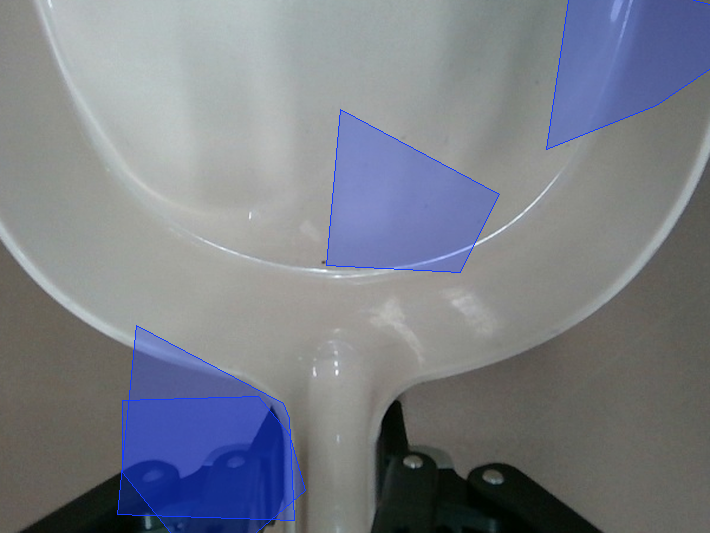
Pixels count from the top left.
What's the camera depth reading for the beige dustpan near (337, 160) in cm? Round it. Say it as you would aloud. eighteen centimetres
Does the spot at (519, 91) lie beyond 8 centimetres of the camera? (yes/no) yes
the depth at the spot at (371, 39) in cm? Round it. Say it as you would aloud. seventeen centimetres
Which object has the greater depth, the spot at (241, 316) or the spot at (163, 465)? the spot at (241, 316)
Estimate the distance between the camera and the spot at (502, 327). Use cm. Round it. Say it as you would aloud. fifteen centimetres
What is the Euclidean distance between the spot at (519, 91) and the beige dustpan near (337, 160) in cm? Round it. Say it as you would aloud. seven centimetres
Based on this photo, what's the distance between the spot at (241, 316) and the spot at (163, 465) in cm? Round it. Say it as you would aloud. six centimetres
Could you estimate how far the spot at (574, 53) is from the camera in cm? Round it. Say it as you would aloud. sixteen centimetres
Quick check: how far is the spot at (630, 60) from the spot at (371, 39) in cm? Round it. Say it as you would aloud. nine centimetres
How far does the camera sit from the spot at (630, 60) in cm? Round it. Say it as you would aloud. sixteen centimetres
